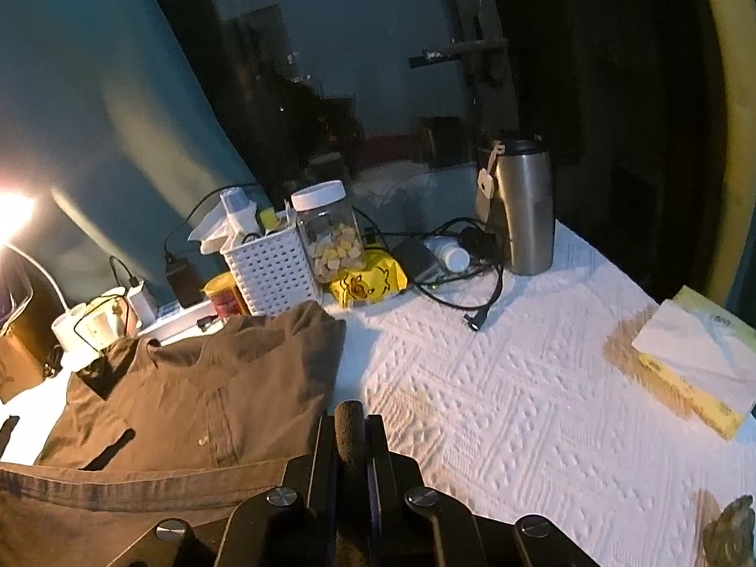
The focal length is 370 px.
Prompt: Compared with 1 inch, is the jar at (325,211) wider?
A) No B) Yes
Response: B

Prompt: what's the camera-frame offset from the jar at (325,211) to the white basket at (272,272) (left/right, up/down, forward/back)?
A) right: 3 inches, then up: 3 inches, then forward: 1 inch B) left: 3 inches, then down: 3 inches, then forward: 1 inch C) left: 3 inches, then up: 3 inches, then forward: 1 inch D) right: 3 inches, then down: 3 inches, then forward: 1 inch
Response: B

